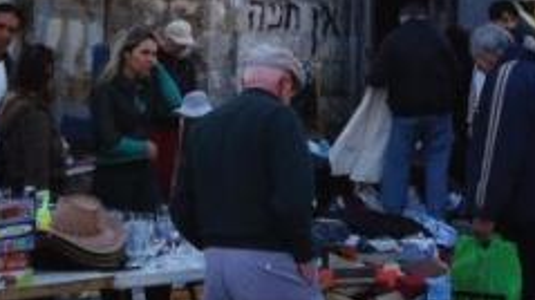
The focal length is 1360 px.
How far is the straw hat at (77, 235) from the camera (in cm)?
504.3
